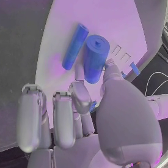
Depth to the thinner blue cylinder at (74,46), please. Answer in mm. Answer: 87 millimeters
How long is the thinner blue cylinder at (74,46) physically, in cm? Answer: 4.9 centimeters
